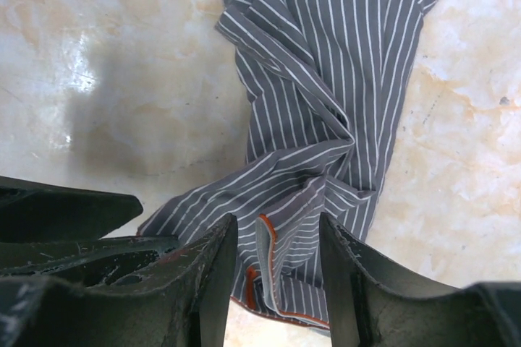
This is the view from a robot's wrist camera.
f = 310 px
What advance is still needed to bring the fingertips level with the striped cloth located at x=325, y=50 in metres? Tell me briefly.
0.088 meters.

